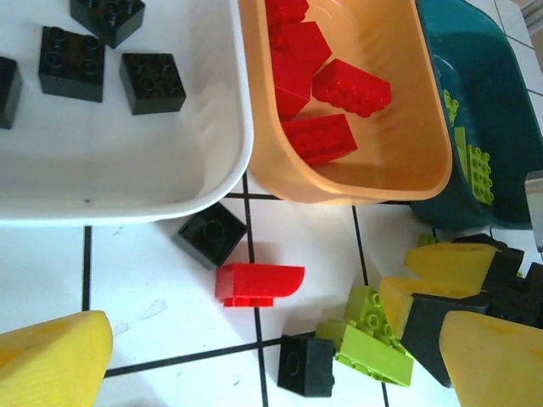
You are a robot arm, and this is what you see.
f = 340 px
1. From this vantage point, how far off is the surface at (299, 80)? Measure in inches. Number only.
9.7
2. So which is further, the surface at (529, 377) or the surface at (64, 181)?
surface at (64, 181)
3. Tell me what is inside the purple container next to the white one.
The container next to the white one is orange, not purple, and it holds red bricks.
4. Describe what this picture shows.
Toy building bricks in several colours lie on a white tiled surface and in plastic containers, with yellow gripper fingers at the edges of the view.
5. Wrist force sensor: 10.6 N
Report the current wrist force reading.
The wrist force reading is 10.6 N.
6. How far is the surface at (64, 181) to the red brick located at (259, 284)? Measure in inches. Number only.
4.8
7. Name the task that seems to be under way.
Sorting toy bricks by colour
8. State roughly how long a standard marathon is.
A standard marathon is about 42.2 kilometres long.
